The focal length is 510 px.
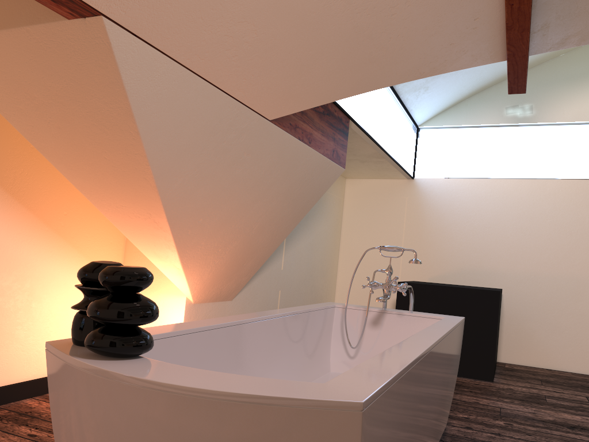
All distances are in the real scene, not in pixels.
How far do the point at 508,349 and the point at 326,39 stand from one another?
431 cm

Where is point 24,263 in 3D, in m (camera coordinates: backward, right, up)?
(-2.81, -1.49, -0.12)

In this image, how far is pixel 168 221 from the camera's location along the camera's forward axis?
2449 mm

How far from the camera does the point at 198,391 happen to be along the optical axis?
94 cm

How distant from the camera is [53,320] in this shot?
3.02 meters

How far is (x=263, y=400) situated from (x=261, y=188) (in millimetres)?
2041

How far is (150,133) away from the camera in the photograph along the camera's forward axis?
1940 millimetres

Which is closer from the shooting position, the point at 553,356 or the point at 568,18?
the point at 568,18

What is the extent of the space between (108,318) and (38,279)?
82.7 inches

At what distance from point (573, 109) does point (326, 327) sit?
4007mm

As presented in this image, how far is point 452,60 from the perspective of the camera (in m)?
2.59

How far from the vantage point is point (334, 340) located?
9.64ft

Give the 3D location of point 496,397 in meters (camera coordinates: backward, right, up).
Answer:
(-3.78, 1.50, -1.16)

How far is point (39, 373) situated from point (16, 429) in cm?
59

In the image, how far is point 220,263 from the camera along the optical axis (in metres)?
3.21

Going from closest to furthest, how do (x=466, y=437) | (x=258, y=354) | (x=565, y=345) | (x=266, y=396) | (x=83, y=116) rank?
(x=266, y=396)
(x=83, y=116)
(x=258, y=354)
(x=466, y=437)
(x=565, y=345)

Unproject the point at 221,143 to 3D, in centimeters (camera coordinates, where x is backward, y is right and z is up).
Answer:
(-230, -33, 44)

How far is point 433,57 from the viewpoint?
2494 mm

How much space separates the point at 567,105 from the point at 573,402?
3052mm

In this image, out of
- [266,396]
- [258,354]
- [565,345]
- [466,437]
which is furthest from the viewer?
[565,345]

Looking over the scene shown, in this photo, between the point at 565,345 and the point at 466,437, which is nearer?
the point at 466,437

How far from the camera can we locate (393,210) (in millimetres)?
5846

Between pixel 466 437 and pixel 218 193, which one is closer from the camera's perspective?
pixel 218 193
